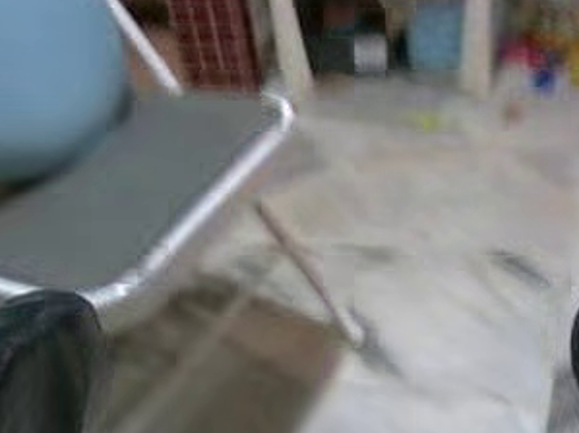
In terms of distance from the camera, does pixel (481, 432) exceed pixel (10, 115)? Yes.
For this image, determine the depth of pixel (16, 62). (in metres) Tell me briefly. The depth is 0.855 m.
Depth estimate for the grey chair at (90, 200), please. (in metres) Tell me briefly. Depth: 0.838 m.
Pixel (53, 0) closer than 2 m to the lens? Yes.
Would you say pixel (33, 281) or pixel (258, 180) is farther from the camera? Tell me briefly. Pixel (258, 180).
